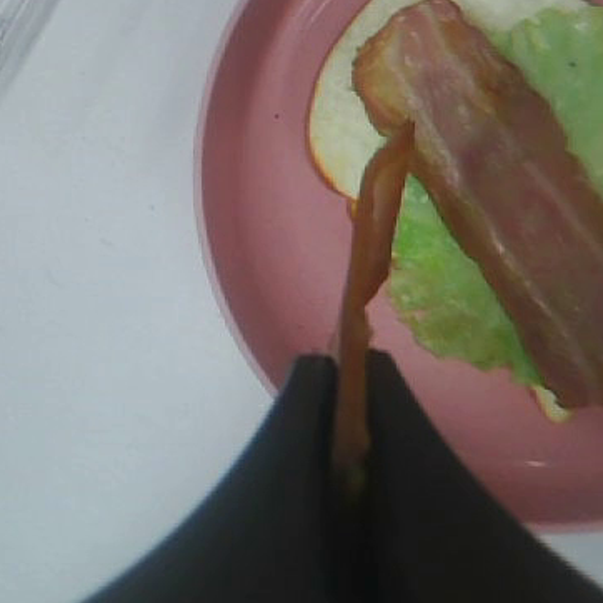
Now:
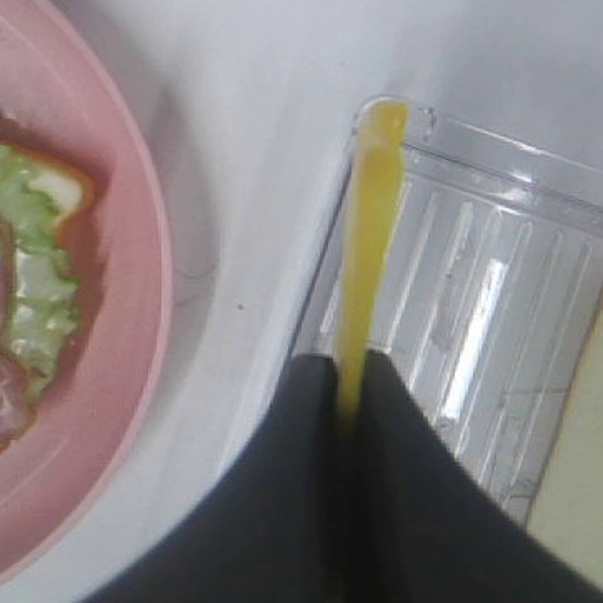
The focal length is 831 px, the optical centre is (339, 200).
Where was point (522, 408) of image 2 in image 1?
out of view
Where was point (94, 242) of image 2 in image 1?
out of view
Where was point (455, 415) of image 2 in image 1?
out of view
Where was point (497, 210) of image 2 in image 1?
out of view
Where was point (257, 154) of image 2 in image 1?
out of view
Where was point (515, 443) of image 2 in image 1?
out of view
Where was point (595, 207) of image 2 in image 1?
out of view
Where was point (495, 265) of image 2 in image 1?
out of view
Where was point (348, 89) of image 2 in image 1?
out of view
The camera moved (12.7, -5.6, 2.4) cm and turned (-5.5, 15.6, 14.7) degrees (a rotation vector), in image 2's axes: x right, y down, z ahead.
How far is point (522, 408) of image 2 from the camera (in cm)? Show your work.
Match in image 1: out of view, so can't triangulate
Estimated depth ≈ 28.8 cm
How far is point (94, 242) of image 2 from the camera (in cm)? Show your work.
Match in image 1: out of view, so can't triangulate
Estimated depth ≈ 25.3 cm
